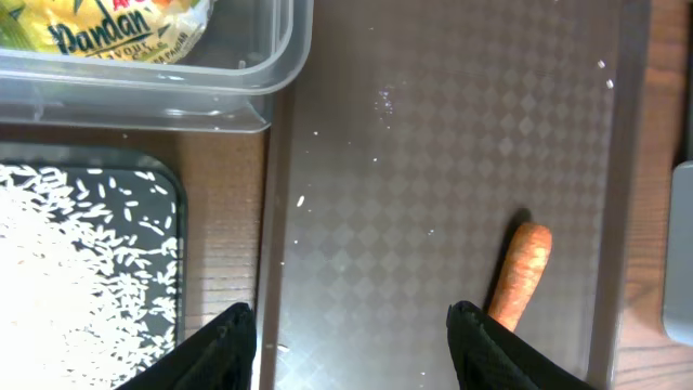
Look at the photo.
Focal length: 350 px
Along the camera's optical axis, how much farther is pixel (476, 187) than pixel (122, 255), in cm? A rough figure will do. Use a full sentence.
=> Relative to the camera, pixel (476, 187) is deeper than pixel (122, 255) by 7 centimetres.
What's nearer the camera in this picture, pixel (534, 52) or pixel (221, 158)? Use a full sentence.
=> In the comparison between pixel (534, 52) and pixel (221, 158), the closer to the camera is pixel (221, 158).
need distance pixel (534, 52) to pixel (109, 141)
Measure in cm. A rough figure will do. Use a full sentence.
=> In the real scene, pixel (534, 52) and pixel (109, 141) are separated by 30 centimetres, point to point.
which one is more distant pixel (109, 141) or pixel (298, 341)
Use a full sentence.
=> Of pixel (109, 141) and pixel (298, 341), the camera is farther from pixel (298, 341).
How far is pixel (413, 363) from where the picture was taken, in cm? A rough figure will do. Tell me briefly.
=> The distance from the camera to pixel (413, 363) is 25 centimetres.
